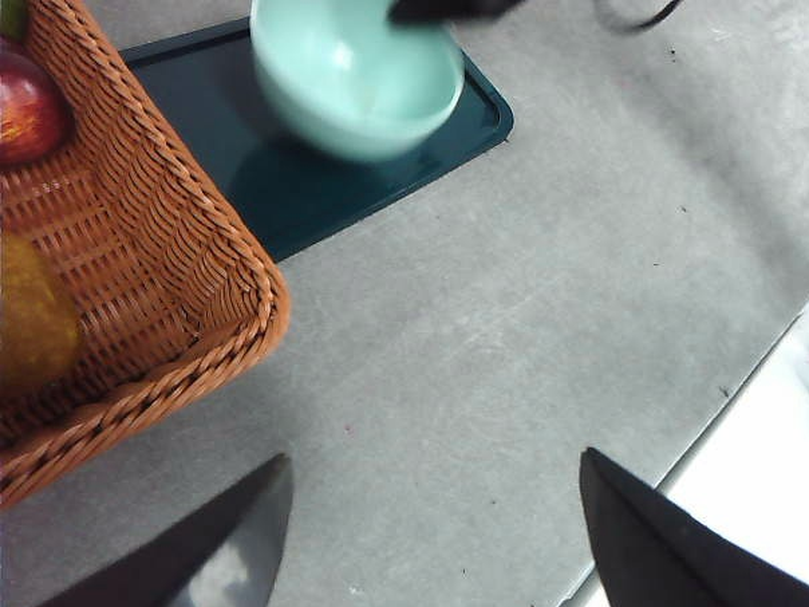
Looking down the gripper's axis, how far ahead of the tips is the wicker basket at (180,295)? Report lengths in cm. approximately 19.6 cm
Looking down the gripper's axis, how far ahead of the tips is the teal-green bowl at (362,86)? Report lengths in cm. approximately 33.4 cm
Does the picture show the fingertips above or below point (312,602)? above
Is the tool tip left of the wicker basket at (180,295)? no
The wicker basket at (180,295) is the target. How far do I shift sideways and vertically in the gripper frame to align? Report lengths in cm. left: 13.5 cm and down: 2.7 cm
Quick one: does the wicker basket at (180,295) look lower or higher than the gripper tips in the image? higher
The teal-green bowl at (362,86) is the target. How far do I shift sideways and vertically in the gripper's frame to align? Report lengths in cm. left: 5.2 cm and up: 7.6 cm
